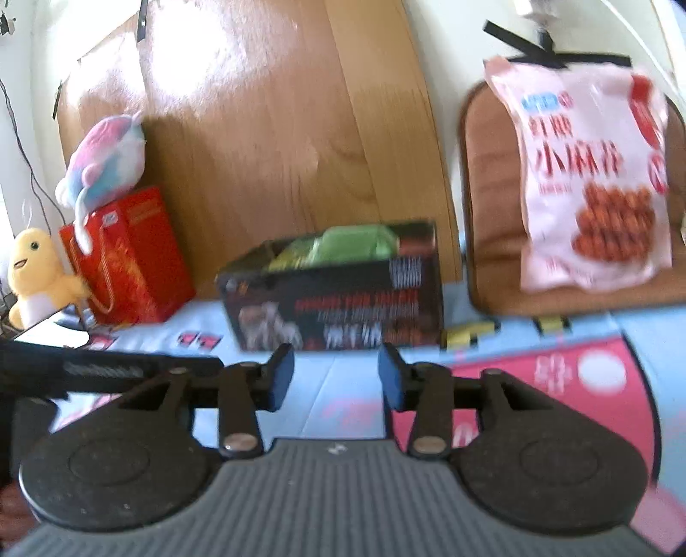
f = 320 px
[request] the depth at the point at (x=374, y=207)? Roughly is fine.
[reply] ~15 inches.
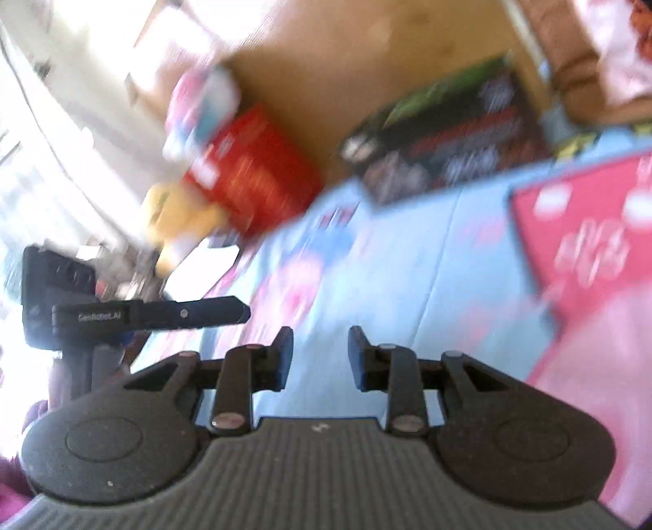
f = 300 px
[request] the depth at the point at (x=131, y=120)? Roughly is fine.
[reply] ~28 inches.
